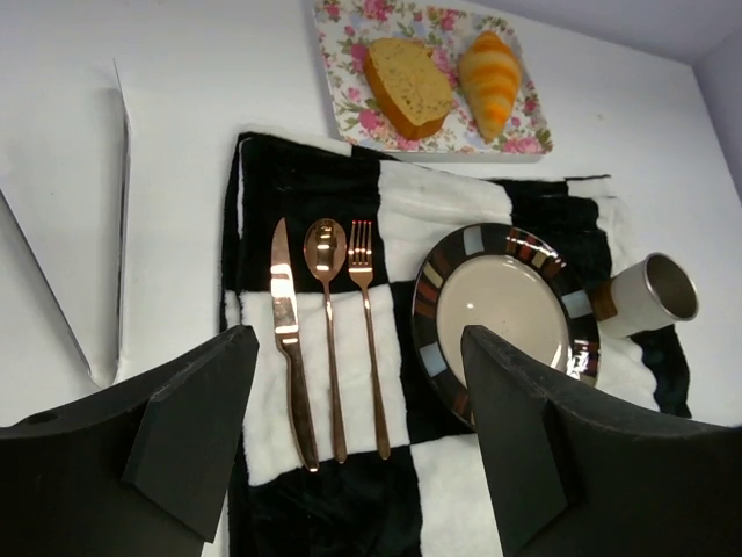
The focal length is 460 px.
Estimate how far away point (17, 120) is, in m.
0.37
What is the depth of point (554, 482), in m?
0.07
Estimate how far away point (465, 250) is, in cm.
46.5
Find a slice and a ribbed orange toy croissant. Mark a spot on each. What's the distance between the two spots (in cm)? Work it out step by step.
Slice: at (410, 89), depth ≈ 50.3 cm
Ribbed orange toy croissant: at (488, 66), depth ≈ 53.8 cm
Offset in the image plane ≈ 10.5 cm
Depth offset = 53.8 - 50.3 = 3.5 cm
Straight-line distance = √(offset in the image plane² + depth offset²) = √(10.5² + 3.5²) = 11.1 cm
